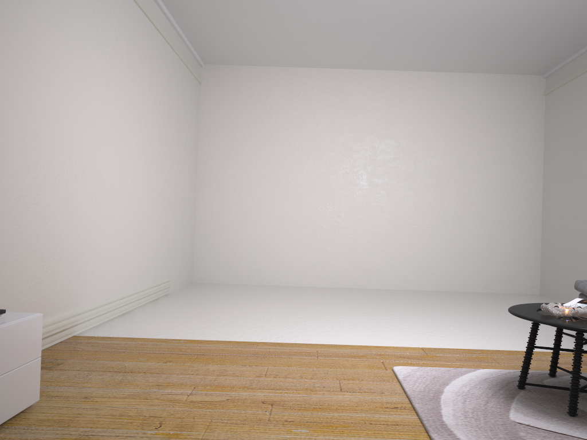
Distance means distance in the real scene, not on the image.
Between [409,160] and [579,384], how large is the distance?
533 cm

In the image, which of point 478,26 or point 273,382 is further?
point 478,26

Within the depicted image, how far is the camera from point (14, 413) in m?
2.12

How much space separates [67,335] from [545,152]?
661 centimetres

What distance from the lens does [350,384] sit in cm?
279

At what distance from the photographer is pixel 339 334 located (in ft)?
13.6

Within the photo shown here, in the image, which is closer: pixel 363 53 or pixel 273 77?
pixel 363 53

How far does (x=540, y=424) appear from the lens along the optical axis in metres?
2.27

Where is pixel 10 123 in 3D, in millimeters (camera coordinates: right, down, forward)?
(-1728, -552, 2888)

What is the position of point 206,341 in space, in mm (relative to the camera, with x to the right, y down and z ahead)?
(-781, 880, 3686)

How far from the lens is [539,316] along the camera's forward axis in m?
2.57

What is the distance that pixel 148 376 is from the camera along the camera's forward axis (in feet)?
9.24

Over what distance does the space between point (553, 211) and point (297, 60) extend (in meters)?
4.15

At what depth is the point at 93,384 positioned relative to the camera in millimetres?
2649

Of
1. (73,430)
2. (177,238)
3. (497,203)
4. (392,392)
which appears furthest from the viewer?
(497,203)

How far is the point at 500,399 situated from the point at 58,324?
284 cm

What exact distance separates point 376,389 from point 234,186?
5.15 metres

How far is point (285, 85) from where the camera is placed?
24.5 feet

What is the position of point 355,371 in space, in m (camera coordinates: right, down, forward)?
(0.25, 0.91, 3.04)

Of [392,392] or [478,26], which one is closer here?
[392,392]

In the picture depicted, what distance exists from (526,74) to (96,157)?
20.2ft

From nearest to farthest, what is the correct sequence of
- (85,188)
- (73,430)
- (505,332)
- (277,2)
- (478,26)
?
(73,430)
(85,188)
(505,332)
(277,2)
(478,26)

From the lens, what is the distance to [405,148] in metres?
7.45
